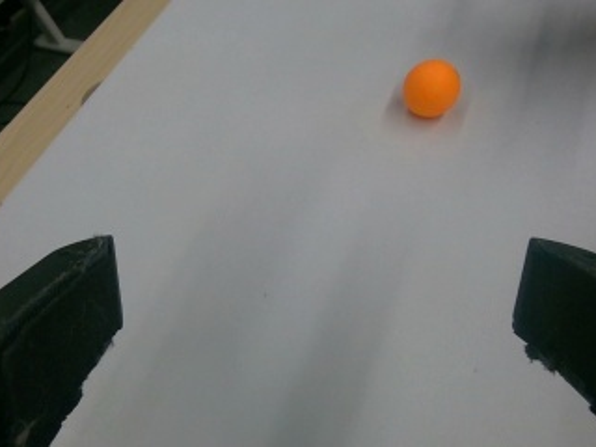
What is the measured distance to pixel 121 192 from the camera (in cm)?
32.1

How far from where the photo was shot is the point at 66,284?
0.07m

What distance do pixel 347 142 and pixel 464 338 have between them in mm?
163

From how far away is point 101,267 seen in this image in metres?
0.08

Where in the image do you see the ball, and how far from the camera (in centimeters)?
(433, 88), 28.7 centimeters

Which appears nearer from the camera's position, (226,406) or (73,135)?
(226,406)

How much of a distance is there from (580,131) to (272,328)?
25.8cm

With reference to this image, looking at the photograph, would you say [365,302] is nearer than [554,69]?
Yes

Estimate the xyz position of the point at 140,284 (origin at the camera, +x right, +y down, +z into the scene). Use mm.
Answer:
(-110, 42, 277)

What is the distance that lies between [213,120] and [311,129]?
0.09 m

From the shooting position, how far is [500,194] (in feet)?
0.91

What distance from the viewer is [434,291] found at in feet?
0.82

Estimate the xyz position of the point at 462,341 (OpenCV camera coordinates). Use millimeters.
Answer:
(94, 68, 234)

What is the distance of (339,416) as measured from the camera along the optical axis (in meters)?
0.22

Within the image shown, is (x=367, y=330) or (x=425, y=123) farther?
(x=425, y=123)

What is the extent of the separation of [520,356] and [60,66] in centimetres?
192.7

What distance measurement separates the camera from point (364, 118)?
328 millimetres

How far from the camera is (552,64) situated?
331 millimetres
